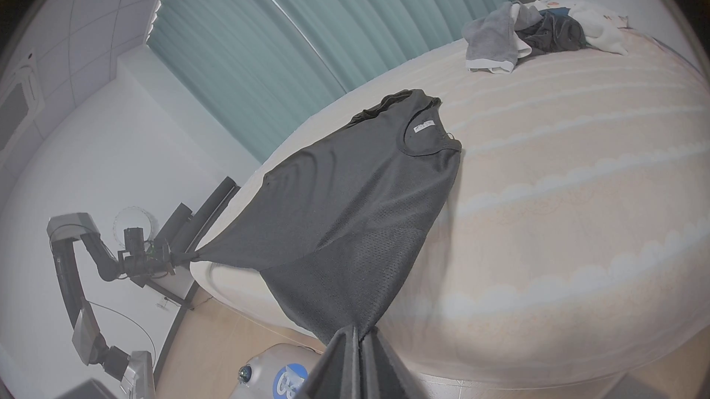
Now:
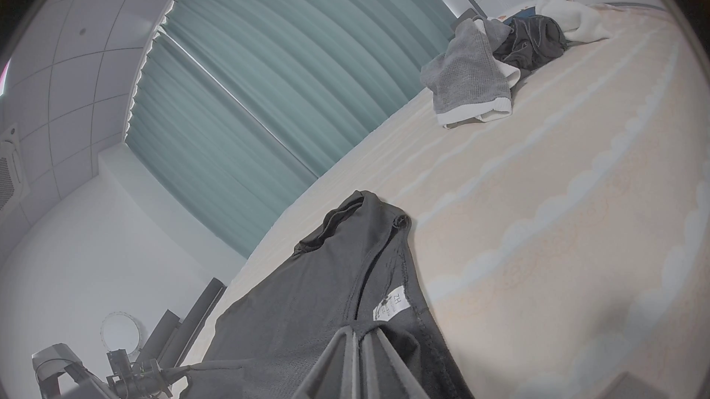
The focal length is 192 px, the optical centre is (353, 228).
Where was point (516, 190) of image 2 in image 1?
[486, 103]
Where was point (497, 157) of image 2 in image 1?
[487, 90]
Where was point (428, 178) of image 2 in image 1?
[446, 95]
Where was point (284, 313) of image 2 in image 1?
[338, 157]
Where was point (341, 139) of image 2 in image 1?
[378, 61]
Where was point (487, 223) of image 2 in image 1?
[467, 112]
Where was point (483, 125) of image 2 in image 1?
[491, 74]
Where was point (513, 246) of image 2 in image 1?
[474, 119]
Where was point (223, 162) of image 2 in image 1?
[253, 65]
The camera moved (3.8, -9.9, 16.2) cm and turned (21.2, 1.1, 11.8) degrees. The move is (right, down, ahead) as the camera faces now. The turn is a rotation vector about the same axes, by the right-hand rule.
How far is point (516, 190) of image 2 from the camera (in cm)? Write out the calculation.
In image 1: (486, 103)
Lens distortion: too large to triangulate
Depth by eye ~ 11.3 cm
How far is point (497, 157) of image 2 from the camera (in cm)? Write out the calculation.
In image 1: (487, 90)
Lens distortion: too large to triangulate
Depth by eye ~ 14.8 cm
